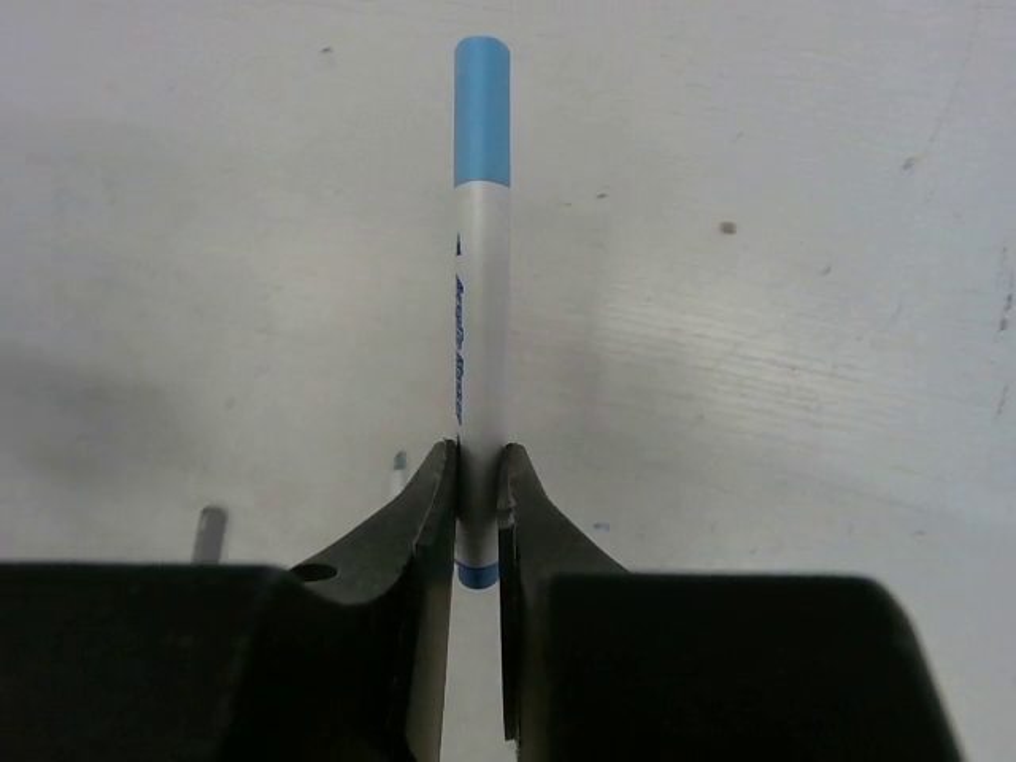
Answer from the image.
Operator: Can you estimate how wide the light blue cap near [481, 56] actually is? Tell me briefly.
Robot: Side to side, the width of the light blue cap near [481, 56] is about 0.011 meters.
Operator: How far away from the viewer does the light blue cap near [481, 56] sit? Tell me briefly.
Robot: The light blue cap near [481, 56] appears at a camera distance of 0.127 meters.
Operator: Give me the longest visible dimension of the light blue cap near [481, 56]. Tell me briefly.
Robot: The longest measurement of the light blue cap near [481, 56] is around 0.029 meters.
